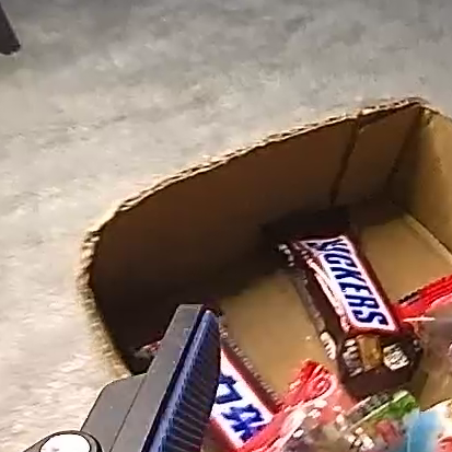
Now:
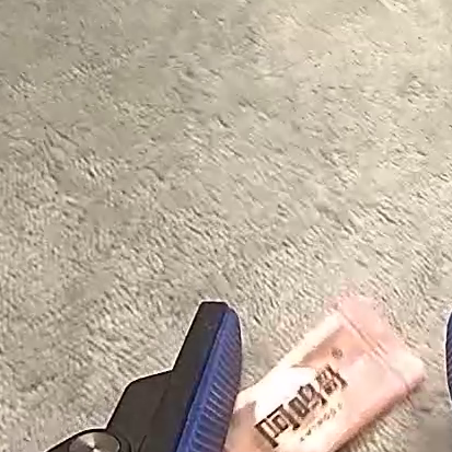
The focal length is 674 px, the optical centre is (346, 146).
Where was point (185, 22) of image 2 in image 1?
out of view
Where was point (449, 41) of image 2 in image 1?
out of view
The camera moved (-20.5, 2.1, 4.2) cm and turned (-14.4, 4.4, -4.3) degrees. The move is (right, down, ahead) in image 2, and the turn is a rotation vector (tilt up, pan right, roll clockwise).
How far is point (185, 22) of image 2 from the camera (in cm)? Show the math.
In image 1: out of view, so can't triangulate
Depth by eye ≈ 16.1 cm
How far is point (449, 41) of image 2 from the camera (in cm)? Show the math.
In image 1: out of view, so can't triangulate
Depth by eye ≈ 19.1 cm
